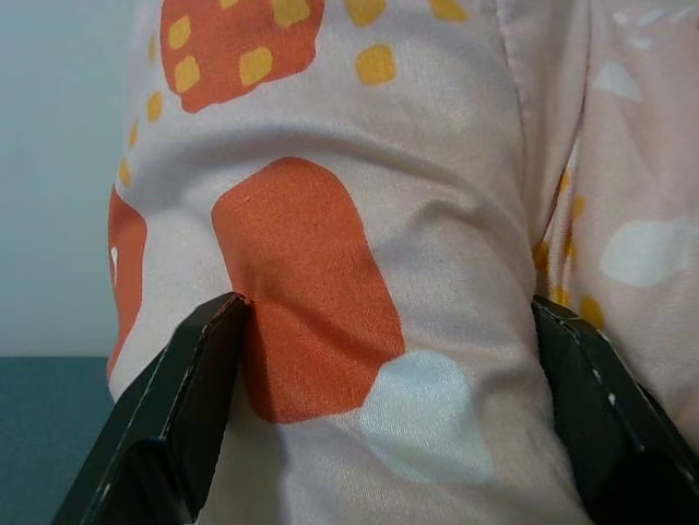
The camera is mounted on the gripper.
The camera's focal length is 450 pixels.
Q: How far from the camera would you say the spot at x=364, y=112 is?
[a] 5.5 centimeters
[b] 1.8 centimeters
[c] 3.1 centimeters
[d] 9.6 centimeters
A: [d] 9.6 centimeters
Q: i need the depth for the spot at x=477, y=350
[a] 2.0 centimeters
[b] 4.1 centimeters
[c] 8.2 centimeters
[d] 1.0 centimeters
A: [c] 8.2 centimeters
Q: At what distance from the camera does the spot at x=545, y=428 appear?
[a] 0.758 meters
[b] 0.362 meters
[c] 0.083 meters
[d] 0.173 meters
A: [c] 0.083 meters
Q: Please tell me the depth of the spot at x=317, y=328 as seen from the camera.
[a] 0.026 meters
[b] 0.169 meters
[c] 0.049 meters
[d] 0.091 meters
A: [d] 0.091 meters
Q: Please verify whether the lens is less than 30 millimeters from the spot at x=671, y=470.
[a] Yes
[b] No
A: [b] No
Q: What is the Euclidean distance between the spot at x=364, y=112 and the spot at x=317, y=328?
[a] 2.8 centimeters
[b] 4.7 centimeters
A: [b] 4.7 centimeters
